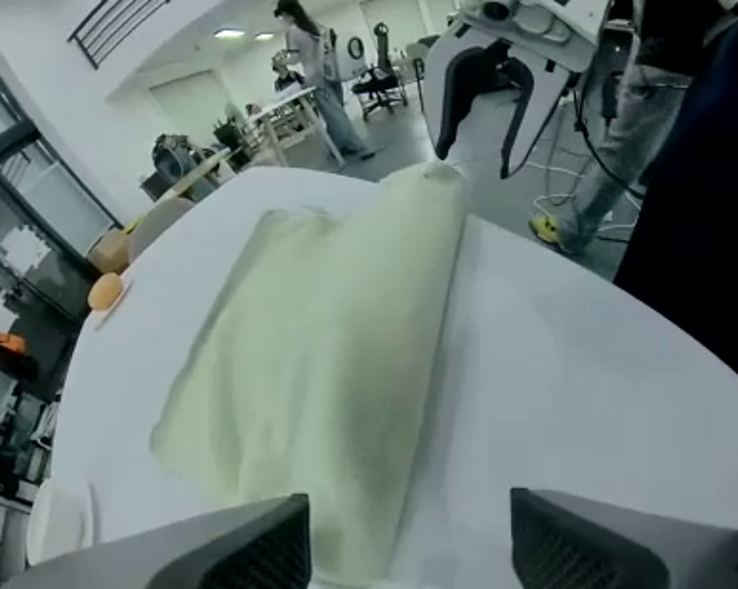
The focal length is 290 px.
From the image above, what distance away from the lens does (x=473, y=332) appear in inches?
6.83

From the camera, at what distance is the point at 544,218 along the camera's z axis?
1.24 metres

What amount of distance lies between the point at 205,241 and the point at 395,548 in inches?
21.40

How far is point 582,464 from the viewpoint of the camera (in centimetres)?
9.8

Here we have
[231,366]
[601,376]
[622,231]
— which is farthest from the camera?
[622,231]

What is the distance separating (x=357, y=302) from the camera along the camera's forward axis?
208mm

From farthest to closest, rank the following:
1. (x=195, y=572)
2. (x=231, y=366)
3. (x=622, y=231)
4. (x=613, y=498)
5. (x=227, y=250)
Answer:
(x=622, y=231), (x=227, y=250), (x=231, y=366), (x=613, y=498), (x=195, y=572)

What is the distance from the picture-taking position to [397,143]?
260.0 cm

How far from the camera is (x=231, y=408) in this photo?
0.667 ft

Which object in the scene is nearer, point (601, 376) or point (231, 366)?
point (601, 376)

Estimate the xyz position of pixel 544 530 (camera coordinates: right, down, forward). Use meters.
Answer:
(0.045, 0.060, 0.049)

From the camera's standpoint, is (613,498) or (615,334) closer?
(613,498)

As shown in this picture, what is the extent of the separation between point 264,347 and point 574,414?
0.23 m

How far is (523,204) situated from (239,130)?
217.60 inches

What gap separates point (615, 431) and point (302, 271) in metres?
0.28

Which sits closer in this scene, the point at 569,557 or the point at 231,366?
the point at 569,557

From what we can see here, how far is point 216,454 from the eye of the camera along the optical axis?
0.591ft

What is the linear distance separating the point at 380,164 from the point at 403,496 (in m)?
2.54

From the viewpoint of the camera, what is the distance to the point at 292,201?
0.44 meters

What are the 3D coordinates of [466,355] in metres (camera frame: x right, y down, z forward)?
(0.059, 0.036, 0.164)

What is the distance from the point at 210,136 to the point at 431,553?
21.234ft

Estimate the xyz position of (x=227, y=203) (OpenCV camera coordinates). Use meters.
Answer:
(-0.301, -0.203, 0.601)

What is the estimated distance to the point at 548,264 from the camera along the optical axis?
0.19 m
